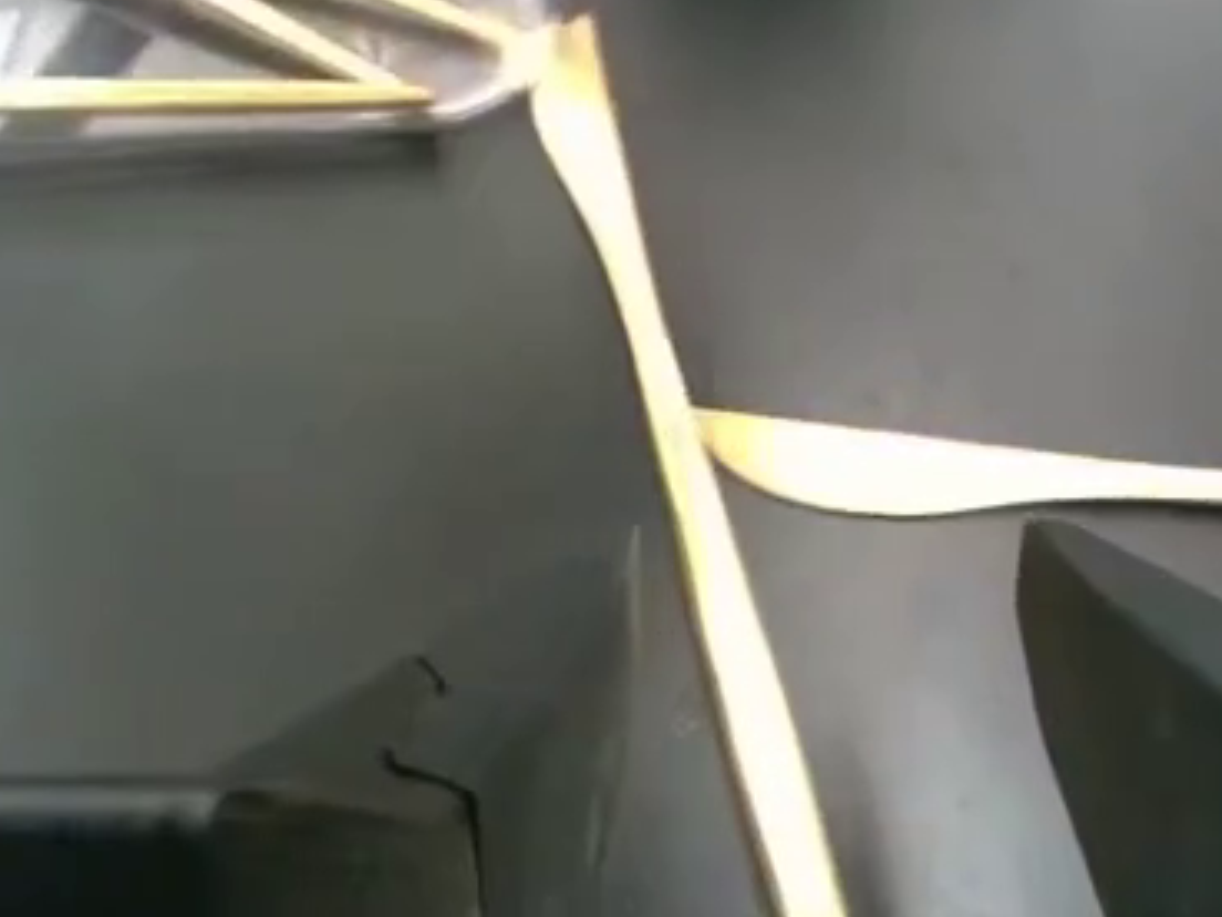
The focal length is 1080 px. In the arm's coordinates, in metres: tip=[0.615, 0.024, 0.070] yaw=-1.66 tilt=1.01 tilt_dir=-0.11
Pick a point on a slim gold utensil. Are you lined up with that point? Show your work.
Slim gold utensil: pixel (695, 496)
Going straight down, the gripper lands at: (790, 763)
Gap right in the image ≈ -0.015 m
Gap up in the image ≈ 0.043 m
Image right, in the arm's axes = (cos(yaw), sin(yaw)) = (cos(-1.66), sin(-1.66)) = (-0.089, -0.996)
Image up, in the arm's axes = (-sin(yaw), cos(yaw)) = (0.996, -0.089)
Move = gap right * image right + gap up * image up = -0.015 * (-0.089, -0.996) + 0.043 * (0.996, -0.089) = (0.044, 0.011) m
Target = tip + move = (0.615, 0.024) + (0.044, 0.011) = (0.659, 0.035) m
Length of the move = sqrt(0.044^2 + 0.011^2) = 0.045 m
Lined up (within 0.02 m)? 0.045 >= 0.02, so no
